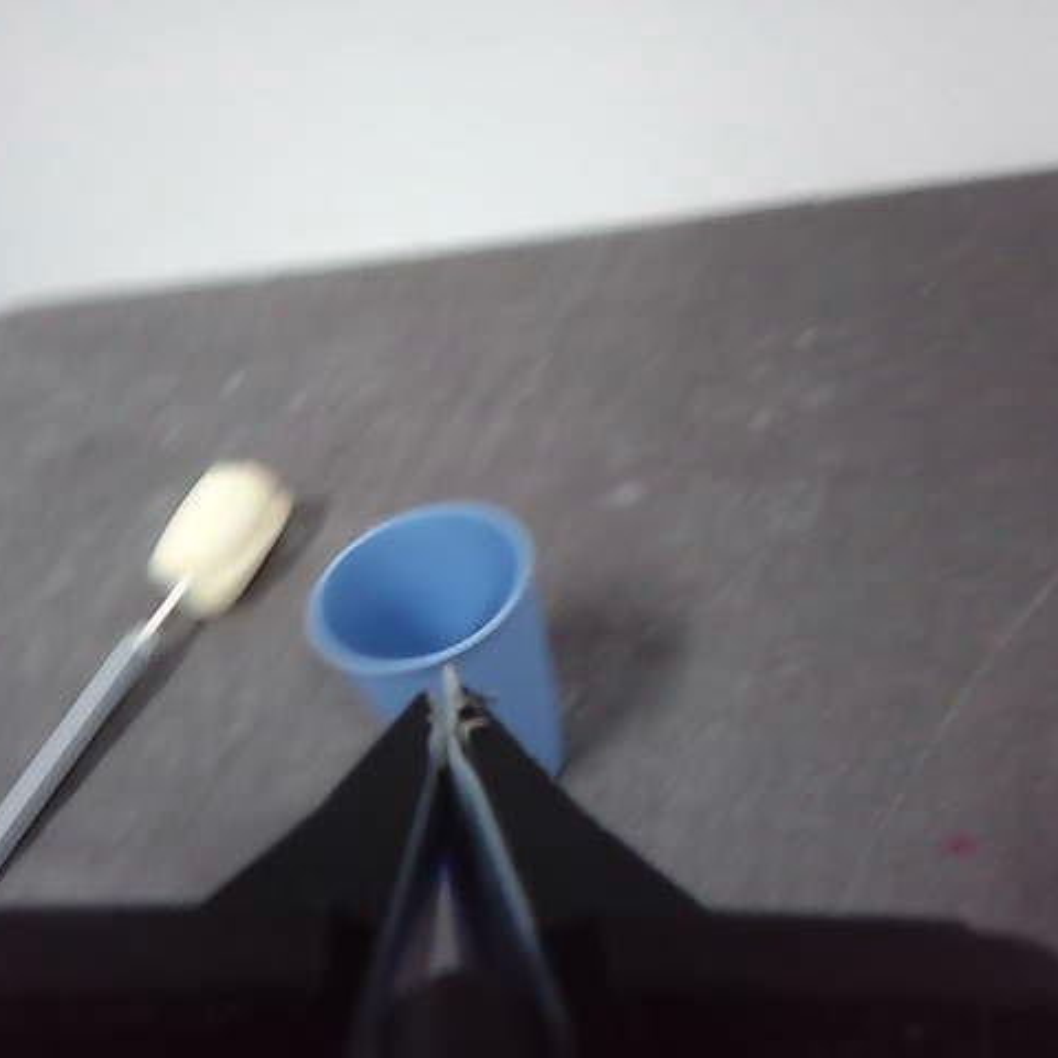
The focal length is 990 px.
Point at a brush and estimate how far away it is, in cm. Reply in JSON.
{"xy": [124, 673], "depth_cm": 51.2}
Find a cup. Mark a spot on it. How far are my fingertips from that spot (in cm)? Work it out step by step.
Where the fingertips would meet: at (446, 717), depth: about 13.4 cm
Cup: at (435, 607), depth: about 40.3 cm
Forward = object depth - fingertip depth = 40.3 - 13.4 = 26.9 cm
Right of the fingertips: about -0.5 cm
Down from the fingertips: about 0.7 cm
Total distance = sqrt(forward^2 + right^2 + down^2) = sqrt(26.9^2 + (-0.5)^2 + 0.7^2) = 26.9 cm
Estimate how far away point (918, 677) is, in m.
0.39
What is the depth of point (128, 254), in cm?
95.5
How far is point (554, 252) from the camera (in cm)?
76.7
